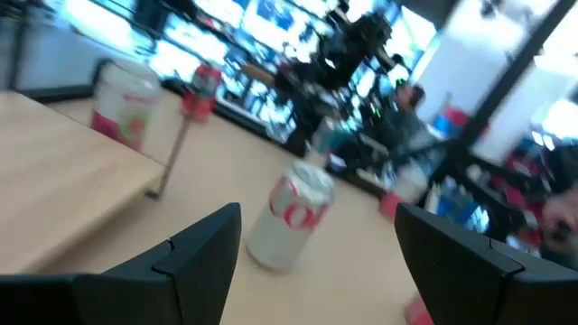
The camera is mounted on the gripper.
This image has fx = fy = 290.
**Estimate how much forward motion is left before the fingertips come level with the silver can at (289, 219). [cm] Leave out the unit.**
19.3

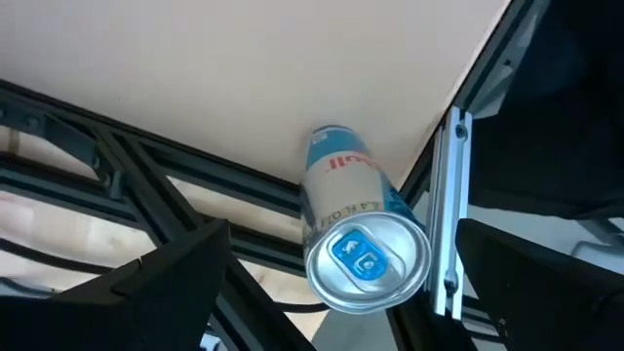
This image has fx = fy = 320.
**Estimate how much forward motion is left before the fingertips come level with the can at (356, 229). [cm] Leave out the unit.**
3.3

